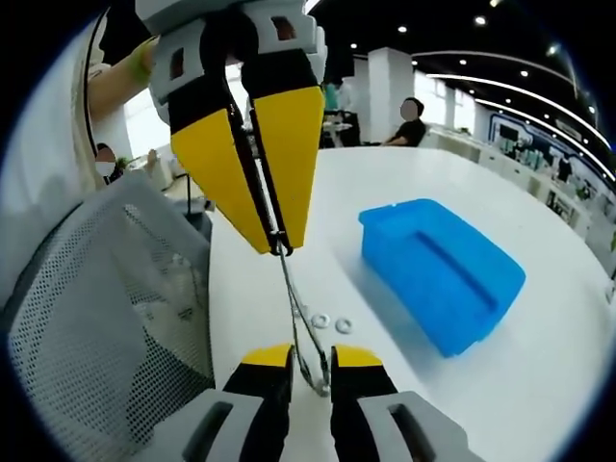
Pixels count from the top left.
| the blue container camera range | 0.195 metres |
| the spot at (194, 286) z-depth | 0.212 metres |
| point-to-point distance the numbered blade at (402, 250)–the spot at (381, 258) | not in frame |
